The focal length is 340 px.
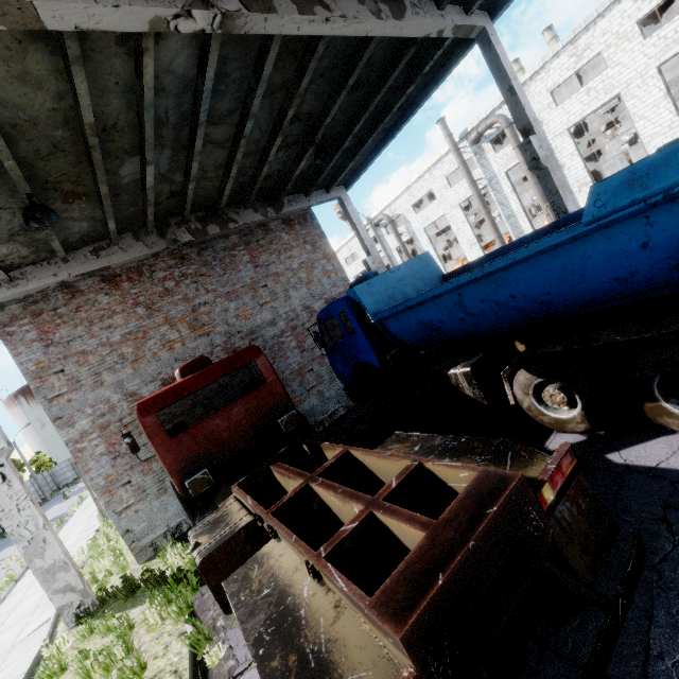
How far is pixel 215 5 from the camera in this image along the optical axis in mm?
4457

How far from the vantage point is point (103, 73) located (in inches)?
208

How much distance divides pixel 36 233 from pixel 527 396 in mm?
10779

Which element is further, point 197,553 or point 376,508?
point 197,553

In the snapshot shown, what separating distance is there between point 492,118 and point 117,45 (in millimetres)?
25644

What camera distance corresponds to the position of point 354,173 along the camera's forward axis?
1331 centimetres

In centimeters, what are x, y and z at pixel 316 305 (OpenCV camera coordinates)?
(-89, -134, 1320)

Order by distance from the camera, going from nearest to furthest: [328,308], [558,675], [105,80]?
[558,675]
[105,80]
[328,308]

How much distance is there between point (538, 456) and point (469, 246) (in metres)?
30.6

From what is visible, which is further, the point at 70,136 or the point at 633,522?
the point at 70,136

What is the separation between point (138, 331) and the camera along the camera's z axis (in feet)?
33.3

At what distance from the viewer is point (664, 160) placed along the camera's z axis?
10.5 feet

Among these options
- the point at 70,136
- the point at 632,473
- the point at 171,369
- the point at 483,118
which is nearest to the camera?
the point at 632,473

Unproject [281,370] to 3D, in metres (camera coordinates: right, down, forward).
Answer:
(-2.05, 1.11, 12.02)

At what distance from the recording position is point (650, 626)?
8.85 ft

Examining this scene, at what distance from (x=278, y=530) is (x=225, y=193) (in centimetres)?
956

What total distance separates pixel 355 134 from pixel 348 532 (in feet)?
37.1

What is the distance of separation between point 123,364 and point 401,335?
798 centimetres

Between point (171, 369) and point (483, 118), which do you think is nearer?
point (171, 369)

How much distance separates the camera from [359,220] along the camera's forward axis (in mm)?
14039

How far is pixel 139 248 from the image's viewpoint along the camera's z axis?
9898 mm

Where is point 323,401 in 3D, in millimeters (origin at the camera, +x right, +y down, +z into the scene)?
(-607, 2291, 12531)

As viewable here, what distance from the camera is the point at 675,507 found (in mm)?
3461
